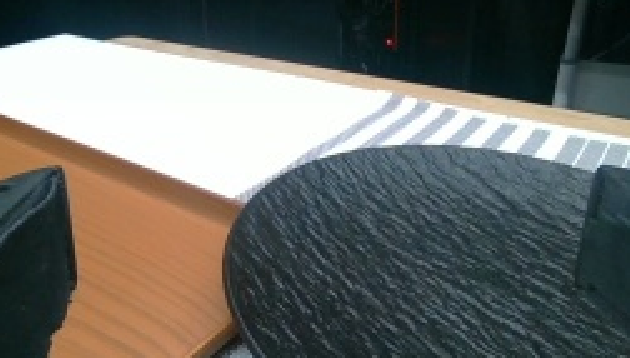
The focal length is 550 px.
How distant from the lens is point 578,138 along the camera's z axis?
39.9 cm

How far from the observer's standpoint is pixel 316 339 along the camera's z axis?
184mm

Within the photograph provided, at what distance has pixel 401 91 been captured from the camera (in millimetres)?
511

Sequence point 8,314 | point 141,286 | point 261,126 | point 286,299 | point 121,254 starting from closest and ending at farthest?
point 8,314
point 286,299
point 141,286
point 121,254
point 261,126

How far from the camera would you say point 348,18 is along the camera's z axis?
1856mm

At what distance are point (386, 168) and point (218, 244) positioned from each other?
0.097m

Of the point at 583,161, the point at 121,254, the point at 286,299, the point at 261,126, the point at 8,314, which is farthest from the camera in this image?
the point at 261,126

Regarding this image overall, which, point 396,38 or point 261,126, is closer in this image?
point 261,126

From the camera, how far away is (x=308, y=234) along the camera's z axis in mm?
241

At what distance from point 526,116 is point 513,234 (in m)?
0.225

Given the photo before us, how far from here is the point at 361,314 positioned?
0.203 meters

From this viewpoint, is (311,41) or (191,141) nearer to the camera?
(191,141)

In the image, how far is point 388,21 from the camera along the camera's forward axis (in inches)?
81.01

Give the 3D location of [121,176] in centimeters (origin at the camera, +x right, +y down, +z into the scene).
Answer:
(-11.9, -0.2, 32.7)

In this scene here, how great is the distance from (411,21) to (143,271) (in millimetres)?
1917

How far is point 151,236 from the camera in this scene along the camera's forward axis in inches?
10.80

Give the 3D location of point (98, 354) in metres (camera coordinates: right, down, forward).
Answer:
(-0.082, 0.066, 0.202)

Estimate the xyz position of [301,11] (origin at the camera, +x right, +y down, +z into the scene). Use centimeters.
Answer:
(-4.7, -55.8, 178.3)

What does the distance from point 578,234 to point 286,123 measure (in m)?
0.226

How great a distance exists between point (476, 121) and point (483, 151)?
0.127m

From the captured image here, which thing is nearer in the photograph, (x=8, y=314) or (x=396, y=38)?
(x=8, y=314)

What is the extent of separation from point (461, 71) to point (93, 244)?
1.803 meters

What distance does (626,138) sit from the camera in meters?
0.400
